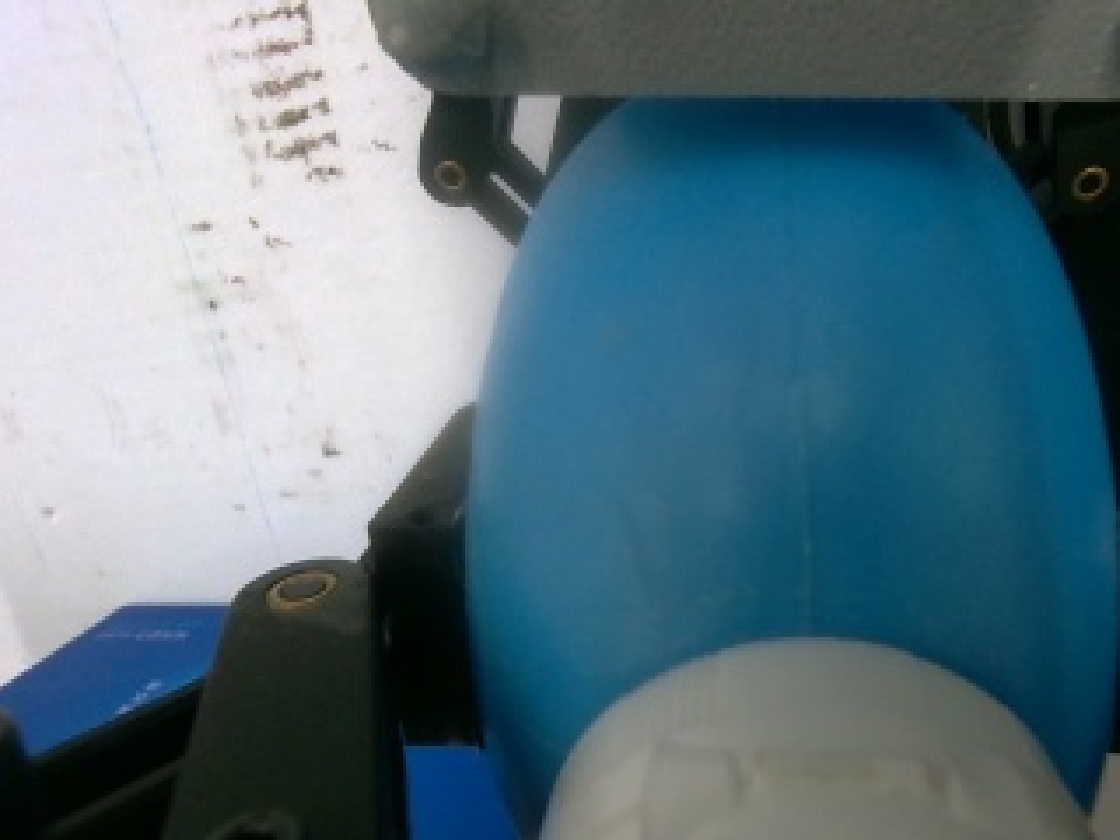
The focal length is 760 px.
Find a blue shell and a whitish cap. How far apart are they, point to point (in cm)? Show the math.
Blue shell: at (785, 435), depth ≈ 6.4 cm
Whitish cap: at (810, 743), depth ≈ 5.2 cm
Offset across the image ≈ 2.1 cm
Depth offset = 6.4 − 5.2 = 1.2 cm
Total distance = √(offset across the image² + depth offset²) = √(2.1² + 1.2²) = 2.4 cm
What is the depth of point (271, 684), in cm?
6.2
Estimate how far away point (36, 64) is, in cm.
29.0
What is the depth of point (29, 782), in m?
0.061
